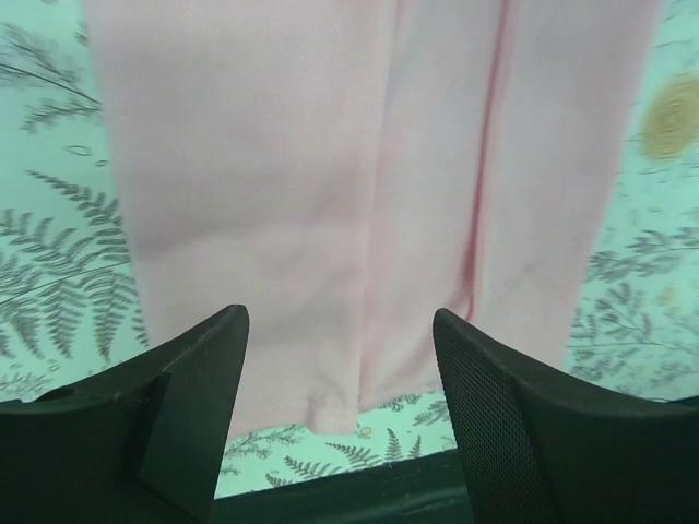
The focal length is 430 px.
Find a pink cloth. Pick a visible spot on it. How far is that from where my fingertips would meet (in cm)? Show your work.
Where the fingertips would meet: pixel (336, 317), depth ≈ 14.9 cm
Pink cloth: pixel (343, 168), depth ≈ 20.5 cm
Ahead = object depth − fingertip depth = 20.5 − 14.9 = 5.6 cm
Right of the fingertips ≈ 0.3 cm
Down from the fingertips ≈ -6.4 cm
Total distance = √(ahead² + right² + down²) = √(5.6² + 0.3² + (-6.4)²) = 8.5 cm
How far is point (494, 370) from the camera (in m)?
0.090
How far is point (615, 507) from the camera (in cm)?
5.5
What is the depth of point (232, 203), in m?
0.201
